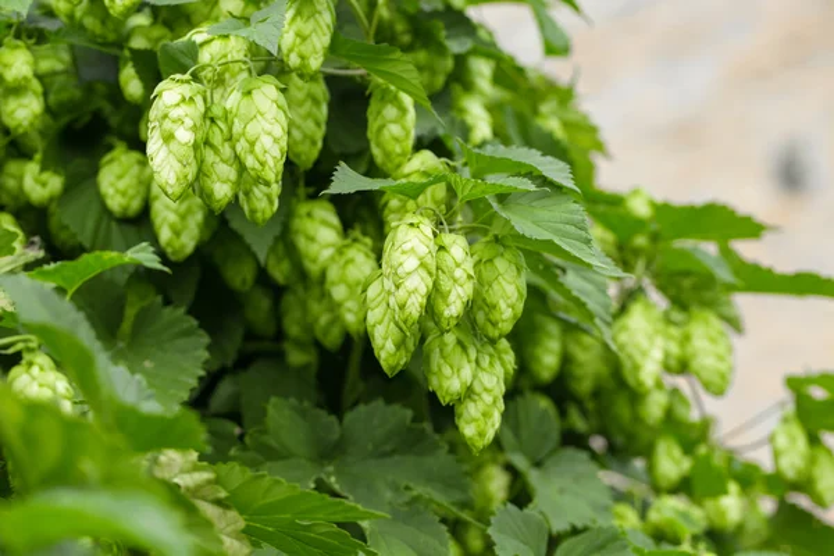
Hey, how wide's the hop cone at pixel (175, 134)?
0.020 m.
Give the 3D distance separating the hop cone at pixel (175, 134) and the green leaf at pixel (95, 266).
A: 0.113 m
B: 0.059 m
C: 0.031 m
B
What is the length of the hop cone at pixel (175, 134) at its widest or tallest, whichever is longer?
A: 0.138 m
B: 0.045 m
C: 0.078 m
B
